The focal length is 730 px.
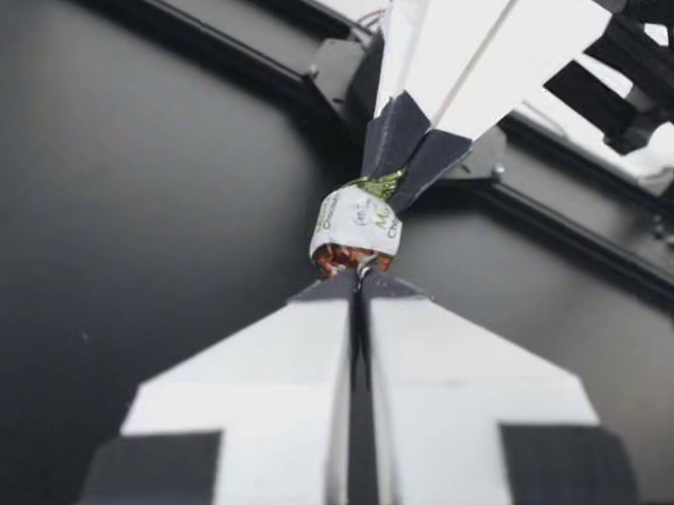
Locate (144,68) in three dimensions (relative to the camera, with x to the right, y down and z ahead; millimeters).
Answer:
(-153, -146, 584)

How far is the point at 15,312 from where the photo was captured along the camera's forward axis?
377 millimetres

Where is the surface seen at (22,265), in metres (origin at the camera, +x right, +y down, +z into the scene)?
(-0.170, 0.007, 0.400)

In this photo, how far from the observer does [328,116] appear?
63.7 cm

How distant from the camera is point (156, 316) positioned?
0.412 meters

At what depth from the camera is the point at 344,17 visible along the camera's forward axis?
0.796m

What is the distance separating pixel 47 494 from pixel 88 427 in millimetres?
38

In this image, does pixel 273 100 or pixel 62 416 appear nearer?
pixel 62 416

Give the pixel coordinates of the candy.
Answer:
[356,223]

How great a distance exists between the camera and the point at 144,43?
2.003ft

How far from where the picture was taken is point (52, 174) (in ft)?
1.503

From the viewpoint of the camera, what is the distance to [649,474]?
49.0 centimetres

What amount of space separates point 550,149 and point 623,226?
118 mm

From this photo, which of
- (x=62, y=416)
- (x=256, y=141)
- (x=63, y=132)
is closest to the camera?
(x=62, y=416)

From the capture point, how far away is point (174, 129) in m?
0.543

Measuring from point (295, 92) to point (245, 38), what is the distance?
9.1cm

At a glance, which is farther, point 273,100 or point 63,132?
point 273,100

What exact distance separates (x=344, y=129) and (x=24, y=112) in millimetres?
253
